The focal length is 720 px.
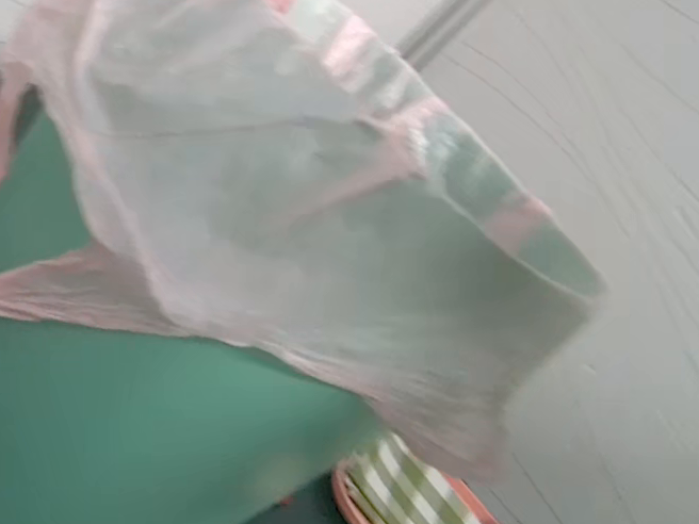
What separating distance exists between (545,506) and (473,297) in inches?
26.97

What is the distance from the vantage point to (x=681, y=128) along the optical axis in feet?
2.928

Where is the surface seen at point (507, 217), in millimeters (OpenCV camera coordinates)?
(70, -22, 412)

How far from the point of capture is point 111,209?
22.2 centimetres

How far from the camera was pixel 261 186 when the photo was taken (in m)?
0.230

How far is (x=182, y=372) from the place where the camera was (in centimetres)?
25.6

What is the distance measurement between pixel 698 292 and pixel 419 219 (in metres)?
0.693

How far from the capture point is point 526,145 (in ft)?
3.139

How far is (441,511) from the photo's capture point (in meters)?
0.732

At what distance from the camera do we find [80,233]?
0.256 m

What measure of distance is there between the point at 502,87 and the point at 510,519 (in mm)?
460

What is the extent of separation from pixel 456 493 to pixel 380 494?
5.52 inches

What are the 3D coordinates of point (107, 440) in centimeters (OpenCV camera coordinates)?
(-9.4, 6.7, 27.6)

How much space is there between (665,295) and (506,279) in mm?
667

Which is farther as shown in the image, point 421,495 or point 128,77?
point 421,495

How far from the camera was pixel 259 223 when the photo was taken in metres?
0.231

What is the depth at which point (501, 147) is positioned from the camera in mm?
970

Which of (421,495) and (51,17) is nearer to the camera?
(51,17)

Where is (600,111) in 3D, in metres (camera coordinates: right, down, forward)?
(0.247, -0.157, 0.930)

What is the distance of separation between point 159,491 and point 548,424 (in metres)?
0.660
